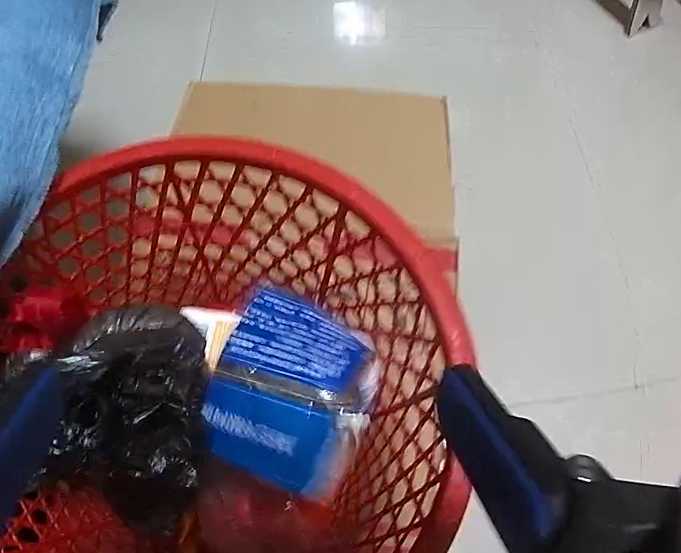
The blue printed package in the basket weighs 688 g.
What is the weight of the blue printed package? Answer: 688 g
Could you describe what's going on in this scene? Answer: A camera looks down into a round plastic basket with openwork sides, which holds a shiny black plastic bag and a blue printed package, among other things. Brown cardboard lies on the pale, glossy tiled floor behind it, and blue fabric hangs at the upper left. Dark gripper fingers with blue pads reach in from the left and right edges.
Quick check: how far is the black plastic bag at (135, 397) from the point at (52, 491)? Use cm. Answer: 8.4 cm
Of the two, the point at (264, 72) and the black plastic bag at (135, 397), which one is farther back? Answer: the point at (264, 72)
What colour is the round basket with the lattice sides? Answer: Red
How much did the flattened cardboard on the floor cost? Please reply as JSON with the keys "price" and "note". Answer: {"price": null, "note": "The photo doesn't show what the cardboard cost, so I can't tell."}
